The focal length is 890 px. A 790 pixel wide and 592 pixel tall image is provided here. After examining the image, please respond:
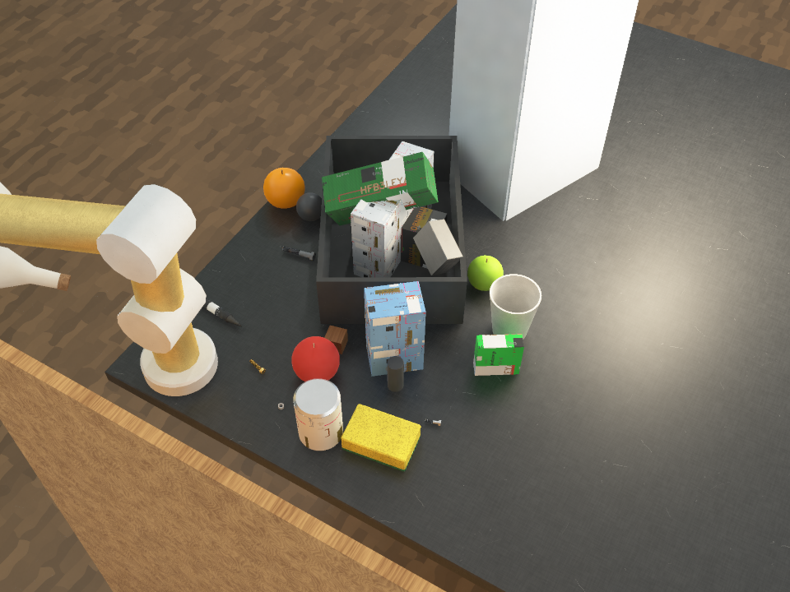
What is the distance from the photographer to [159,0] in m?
3.926

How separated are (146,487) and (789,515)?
0.974 metres

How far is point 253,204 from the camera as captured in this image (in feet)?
10.273

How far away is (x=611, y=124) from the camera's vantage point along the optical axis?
1.983 metres

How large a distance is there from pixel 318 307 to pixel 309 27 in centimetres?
250.4

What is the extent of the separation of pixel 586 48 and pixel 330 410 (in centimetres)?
78.1

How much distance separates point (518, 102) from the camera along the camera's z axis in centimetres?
156.6

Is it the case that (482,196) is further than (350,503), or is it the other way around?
(482,196)

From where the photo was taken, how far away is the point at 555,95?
1617mm

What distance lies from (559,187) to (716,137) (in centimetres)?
40.1

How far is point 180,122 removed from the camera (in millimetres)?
3409

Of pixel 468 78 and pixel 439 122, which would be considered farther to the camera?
pixel 439 122

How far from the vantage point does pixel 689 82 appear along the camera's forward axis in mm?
2077

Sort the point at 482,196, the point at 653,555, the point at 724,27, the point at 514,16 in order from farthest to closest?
the point at 724,27 > the point at 482,196 > the point at 514,16 > the point at 653,555

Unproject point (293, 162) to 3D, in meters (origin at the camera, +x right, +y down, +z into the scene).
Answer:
(-0.372, -0.489, 3.267)

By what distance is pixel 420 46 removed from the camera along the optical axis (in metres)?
2.165

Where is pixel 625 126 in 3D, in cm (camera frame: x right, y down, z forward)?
(51.2, -37.7, 198.0)
